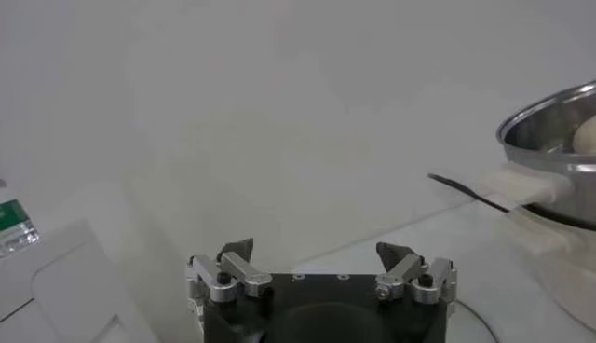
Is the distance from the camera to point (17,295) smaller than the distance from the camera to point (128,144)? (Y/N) Y
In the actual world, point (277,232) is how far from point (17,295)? Approximately 44.1 centimeters
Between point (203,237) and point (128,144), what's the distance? Approximately 25.6 centimeters
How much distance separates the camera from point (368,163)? Approximately 65.6 centimeters
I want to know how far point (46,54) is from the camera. Approximately 58.9 centimeters
